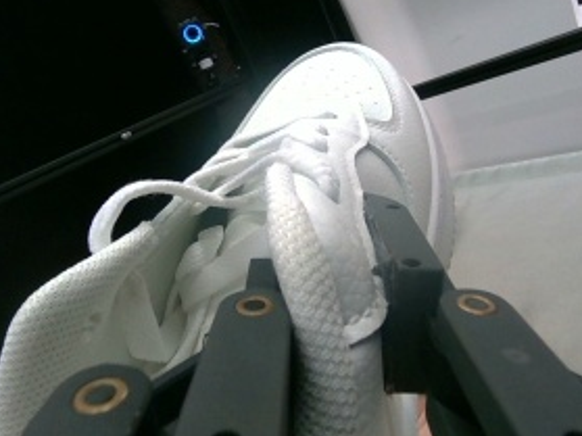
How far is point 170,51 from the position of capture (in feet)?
4.59

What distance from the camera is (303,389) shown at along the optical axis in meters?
0.07

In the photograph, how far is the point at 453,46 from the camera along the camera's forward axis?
5.214 ft

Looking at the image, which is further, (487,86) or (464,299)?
(487,86)

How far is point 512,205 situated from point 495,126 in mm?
1470

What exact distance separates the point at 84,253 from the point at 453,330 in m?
1.32

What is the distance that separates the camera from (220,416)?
5.4 cm

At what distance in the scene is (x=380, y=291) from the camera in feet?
0.27

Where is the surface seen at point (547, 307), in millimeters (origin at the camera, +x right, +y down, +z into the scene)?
(136, 48, 238)

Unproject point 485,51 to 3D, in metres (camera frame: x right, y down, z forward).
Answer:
(0.670, -0.577, 1.532)

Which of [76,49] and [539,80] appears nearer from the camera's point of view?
[76,49]

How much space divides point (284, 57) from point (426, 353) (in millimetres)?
1510

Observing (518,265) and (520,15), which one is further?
(520,15)

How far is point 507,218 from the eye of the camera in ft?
1.10

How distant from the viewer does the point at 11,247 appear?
1129 mm

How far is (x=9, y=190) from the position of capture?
42.89 inches

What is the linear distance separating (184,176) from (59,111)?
39.2cm
